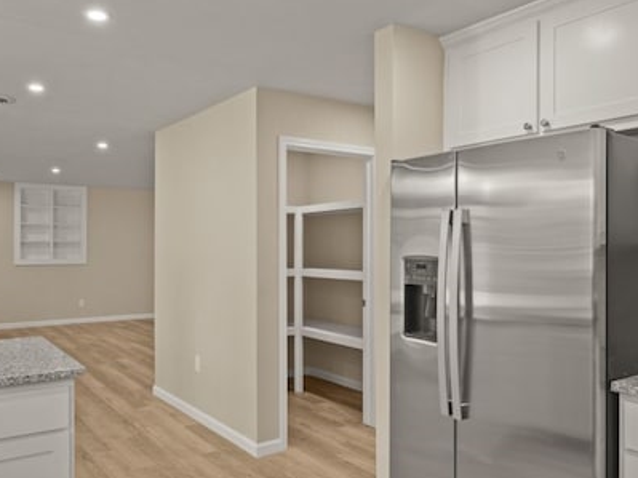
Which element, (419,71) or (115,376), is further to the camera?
(115,376)

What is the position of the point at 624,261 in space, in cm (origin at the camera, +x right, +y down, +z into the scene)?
(108, 8, 211)

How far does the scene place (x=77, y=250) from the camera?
9253 millimetres

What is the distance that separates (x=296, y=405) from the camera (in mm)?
4793

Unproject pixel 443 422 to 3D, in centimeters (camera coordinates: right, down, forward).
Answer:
(52, 78, 240)

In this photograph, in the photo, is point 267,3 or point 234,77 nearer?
point 267,3

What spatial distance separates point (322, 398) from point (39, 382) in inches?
133

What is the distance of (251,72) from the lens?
343 cm

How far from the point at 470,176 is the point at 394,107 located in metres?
0.64

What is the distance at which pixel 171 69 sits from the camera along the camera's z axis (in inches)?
131

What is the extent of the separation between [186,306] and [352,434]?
167 centimetres

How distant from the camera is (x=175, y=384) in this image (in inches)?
184

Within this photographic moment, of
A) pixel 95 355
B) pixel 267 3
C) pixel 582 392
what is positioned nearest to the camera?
pixel 582 392

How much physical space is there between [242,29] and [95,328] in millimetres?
7213

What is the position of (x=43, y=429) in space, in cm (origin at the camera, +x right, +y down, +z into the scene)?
(-102, 71, 195)

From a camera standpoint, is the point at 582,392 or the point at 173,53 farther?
the point at 173,53

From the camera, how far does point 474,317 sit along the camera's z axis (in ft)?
7.52

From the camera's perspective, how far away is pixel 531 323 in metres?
2.13

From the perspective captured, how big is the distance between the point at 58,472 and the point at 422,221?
5.91ft

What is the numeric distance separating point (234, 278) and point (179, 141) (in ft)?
4.93

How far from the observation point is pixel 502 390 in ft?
7.21

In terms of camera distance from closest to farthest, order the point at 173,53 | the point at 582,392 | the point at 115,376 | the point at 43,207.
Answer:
the point at 582,392
the point at 173,53
the point at 115,376
the point at 43,207

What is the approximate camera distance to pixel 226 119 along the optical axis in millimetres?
4069
